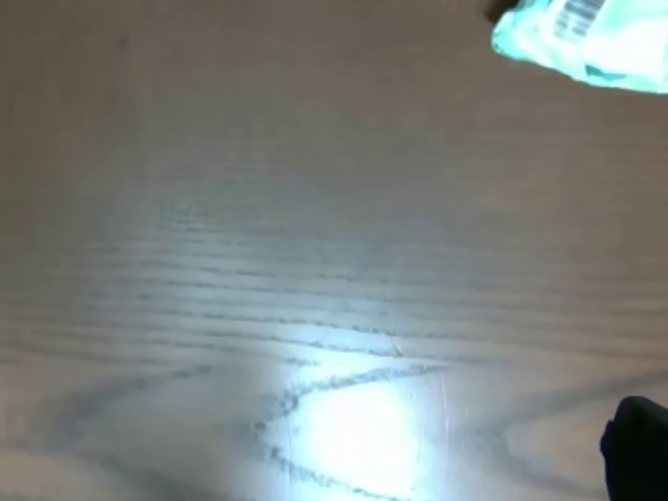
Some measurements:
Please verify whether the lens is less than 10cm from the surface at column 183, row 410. no
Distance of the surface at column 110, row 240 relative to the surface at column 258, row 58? about 10.1cm
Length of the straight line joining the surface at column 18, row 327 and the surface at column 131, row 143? about 10.1cm
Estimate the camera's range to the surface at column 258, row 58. about 25.1cm
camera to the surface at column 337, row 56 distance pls about 25.3cm
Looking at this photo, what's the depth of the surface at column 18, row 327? about 28.3cm
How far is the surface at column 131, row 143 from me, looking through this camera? about 25.9cm
